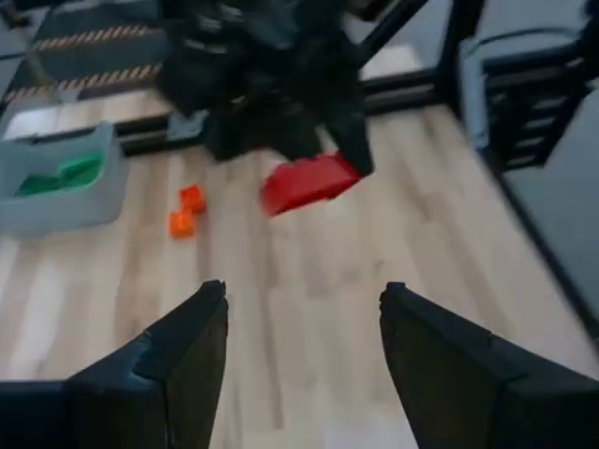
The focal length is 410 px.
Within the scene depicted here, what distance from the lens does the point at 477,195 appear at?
1.808 ft

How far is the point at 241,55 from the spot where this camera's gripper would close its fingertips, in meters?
0.18

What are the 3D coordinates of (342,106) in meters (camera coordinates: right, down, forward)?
(0.026, -0.072, 0.250)

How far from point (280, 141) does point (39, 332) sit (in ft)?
1.31

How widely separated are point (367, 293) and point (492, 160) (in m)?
0.28

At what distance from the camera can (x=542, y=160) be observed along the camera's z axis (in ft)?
2.57

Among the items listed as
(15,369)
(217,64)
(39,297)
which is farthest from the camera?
(39,297)

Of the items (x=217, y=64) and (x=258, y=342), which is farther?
(x=258, y=342)

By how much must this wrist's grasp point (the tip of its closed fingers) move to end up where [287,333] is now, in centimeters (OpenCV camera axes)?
(-1.6, 10.2, 34.0)

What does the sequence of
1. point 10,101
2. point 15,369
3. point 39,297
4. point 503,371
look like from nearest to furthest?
1. point 503,371
2. point 15,369
3. point 39,297
4. point 10,101

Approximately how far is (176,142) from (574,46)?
25.84 inches

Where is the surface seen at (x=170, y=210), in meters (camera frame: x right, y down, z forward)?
(-0.187, -0.021, 0.569)

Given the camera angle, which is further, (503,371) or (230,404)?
(230,404)

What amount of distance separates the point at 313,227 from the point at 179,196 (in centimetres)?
19.4

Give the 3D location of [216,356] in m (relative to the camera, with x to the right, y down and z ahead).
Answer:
(-0.018, 0.029, 0.088)

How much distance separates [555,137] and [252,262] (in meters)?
0.60

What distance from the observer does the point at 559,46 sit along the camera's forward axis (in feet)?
2.27

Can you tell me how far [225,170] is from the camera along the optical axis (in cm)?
60.9

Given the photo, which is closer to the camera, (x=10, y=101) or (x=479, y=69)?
(x=479, y=69)

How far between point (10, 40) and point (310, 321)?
132.12 inches

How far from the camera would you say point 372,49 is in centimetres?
56.9

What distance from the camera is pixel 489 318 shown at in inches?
17.66

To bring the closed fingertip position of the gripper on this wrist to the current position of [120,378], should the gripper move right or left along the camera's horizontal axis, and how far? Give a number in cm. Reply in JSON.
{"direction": "left", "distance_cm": 2.7}

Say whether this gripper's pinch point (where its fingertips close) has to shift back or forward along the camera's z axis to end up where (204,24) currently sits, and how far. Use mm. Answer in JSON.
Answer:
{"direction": "forward", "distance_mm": 108}

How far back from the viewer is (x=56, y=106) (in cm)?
73.6

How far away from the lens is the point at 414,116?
0.66 meters

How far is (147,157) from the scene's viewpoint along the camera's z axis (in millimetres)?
638
